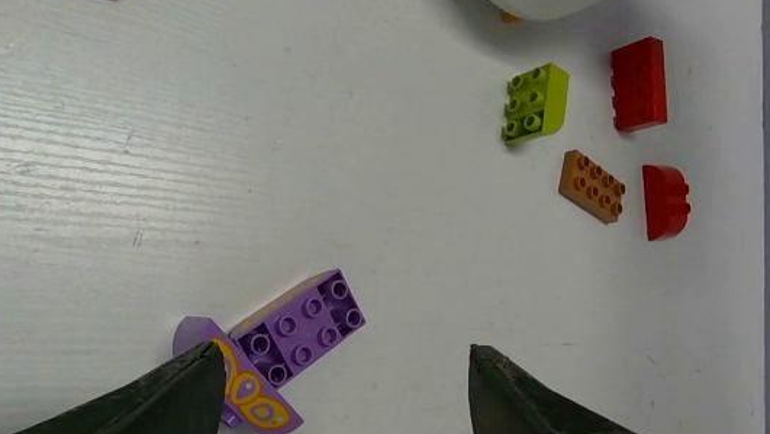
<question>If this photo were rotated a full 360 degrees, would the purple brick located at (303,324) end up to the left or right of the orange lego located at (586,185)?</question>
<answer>Left.</answer>
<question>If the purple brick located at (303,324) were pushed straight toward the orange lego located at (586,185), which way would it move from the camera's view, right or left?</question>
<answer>Right.</answer>
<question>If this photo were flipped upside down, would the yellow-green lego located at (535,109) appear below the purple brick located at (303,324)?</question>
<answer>Yes.</answer>
